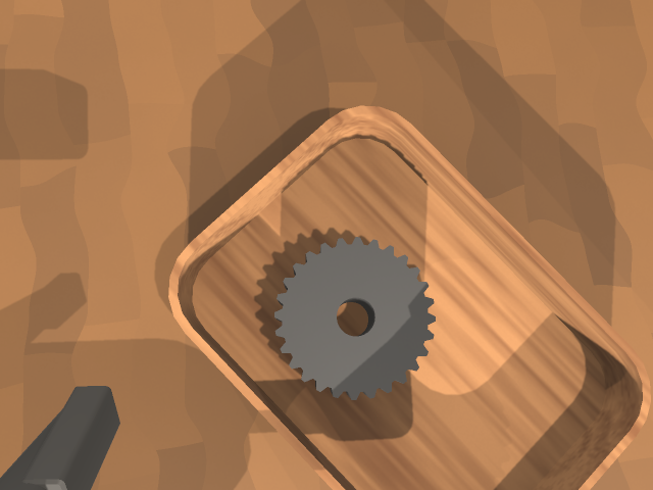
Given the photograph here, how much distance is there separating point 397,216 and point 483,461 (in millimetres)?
90

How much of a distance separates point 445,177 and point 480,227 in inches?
0.91

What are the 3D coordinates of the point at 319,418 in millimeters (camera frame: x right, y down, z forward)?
(-2, 59, 213)

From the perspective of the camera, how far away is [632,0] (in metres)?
0.245

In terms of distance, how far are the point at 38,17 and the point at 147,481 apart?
6.63 inches

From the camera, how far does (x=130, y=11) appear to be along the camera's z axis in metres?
0.237

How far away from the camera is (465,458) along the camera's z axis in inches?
8.36

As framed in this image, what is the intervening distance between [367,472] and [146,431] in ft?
0.247

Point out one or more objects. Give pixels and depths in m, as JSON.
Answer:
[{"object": "tray", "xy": [496, 329], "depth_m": 0.220}, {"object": "gear", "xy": [382, 303], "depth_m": 0.198}]

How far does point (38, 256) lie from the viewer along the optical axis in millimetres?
222

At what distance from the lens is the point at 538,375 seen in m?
0.217

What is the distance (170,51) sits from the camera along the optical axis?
23.5 cm

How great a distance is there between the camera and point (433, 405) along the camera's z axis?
0.705 feet

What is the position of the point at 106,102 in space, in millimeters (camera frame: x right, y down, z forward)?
(-79, -51, 231)

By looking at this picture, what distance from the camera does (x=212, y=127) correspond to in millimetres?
231
